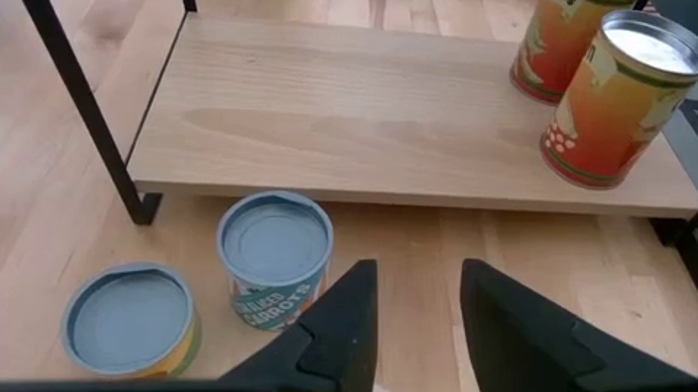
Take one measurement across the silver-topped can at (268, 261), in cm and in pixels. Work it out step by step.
True span ≈ 5.8 cm
Opposite edges: (228, 272), (331, 245)
Span in the image = √((331 - 228)² + (272 - 245)²) = 106 px
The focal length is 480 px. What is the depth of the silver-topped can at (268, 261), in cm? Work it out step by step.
Depth = focal length · true span / span in the image = 480 · 5.8 / 106 = 26.3 cm
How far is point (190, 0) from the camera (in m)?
0.406
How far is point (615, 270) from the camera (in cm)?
35.3
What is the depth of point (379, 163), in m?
0.325
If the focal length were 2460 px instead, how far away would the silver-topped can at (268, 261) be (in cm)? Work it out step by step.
Depth = focal length · true span / span in the image = 2460 · 5.8 / 106 = 134.6 cm
